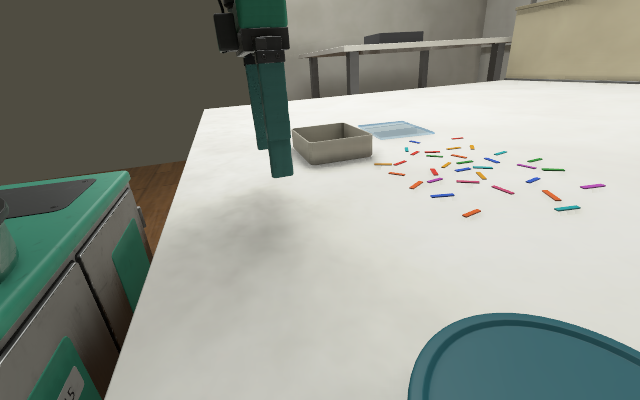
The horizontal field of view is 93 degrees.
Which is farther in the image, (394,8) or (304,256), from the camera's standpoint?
(394,8)

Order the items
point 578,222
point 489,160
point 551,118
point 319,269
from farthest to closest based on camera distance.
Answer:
1. point 551,118
2. point 489,160
3. point 578,222
4. point 319,269

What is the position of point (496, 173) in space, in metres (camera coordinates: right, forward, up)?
(0.278, 0.479, 0.042)

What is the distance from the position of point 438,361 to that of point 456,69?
12.808ft

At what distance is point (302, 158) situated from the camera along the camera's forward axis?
624 millimetres

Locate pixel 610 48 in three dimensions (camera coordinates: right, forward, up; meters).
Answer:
(1.405, 1.470, 0.733)

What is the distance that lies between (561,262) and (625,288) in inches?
1.69

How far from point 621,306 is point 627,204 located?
0.701 feet

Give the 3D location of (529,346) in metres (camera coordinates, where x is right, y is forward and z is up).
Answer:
(0.086, 0.124, -0.060)

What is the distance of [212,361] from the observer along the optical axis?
0.658ft

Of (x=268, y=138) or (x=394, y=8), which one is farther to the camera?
(x=394, y=8)

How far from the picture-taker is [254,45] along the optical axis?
0.288 metres

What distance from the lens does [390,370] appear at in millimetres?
187

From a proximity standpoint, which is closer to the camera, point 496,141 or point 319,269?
point 319,269

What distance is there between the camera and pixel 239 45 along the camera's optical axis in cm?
32.9

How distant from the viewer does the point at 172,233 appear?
365 mm

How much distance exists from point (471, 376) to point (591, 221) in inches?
12.77

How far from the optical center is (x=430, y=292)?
0.246 meters

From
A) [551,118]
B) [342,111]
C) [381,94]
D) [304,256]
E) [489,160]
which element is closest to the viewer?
[304,256]

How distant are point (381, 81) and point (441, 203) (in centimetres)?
310.3

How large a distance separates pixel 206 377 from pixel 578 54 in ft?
7.210

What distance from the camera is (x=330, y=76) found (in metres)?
3.017

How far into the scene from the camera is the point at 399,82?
3255 mm
